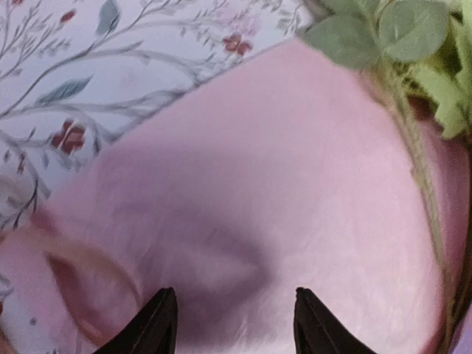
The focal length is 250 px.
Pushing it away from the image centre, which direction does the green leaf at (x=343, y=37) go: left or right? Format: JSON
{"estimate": "right"}

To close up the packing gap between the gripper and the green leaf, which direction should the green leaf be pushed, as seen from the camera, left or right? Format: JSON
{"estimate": "left"}

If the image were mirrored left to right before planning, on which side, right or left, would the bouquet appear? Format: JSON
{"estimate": "left"}

